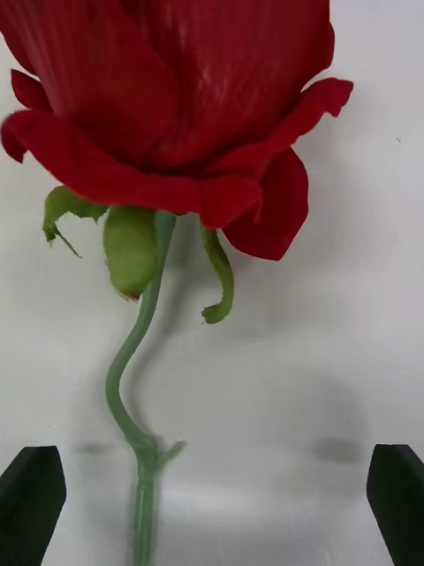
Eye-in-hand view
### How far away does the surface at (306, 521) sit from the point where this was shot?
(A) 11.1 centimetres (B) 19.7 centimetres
A

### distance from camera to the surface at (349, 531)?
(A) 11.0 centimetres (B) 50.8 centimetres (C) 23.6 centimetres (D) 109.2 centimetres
A

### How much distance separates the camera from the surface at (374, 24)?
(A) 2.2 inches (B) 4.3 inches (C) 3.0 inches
B

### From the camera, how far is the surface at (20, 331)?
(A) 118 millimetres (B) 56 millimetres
A

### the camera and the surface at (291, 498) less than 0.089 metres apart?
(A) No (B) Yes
A

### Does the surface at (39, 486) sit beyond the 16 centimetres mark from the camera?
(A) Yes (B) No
B

